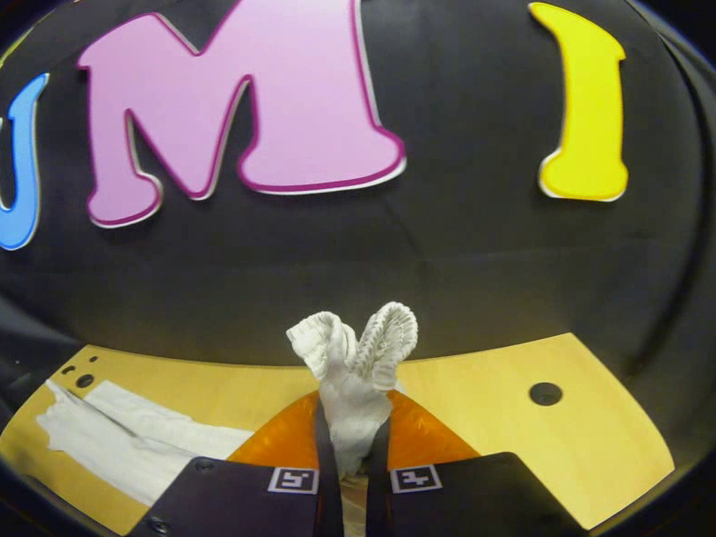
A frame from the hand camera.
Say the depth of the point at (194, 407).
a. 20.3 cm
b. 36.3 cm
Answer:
b. 36.3 cm
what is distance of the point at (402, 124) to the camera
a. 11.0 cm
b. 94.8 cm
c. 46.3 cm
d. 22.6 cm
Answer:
d. 22.6 cm
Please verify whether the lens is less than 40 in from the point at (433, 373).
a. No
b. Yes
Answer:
b. Yes
